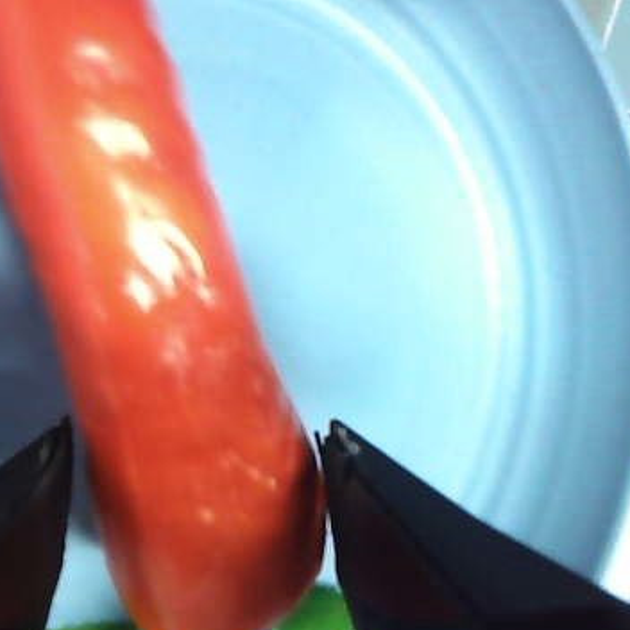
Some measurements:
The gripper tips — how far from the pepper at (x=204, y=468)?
1.3 cm.
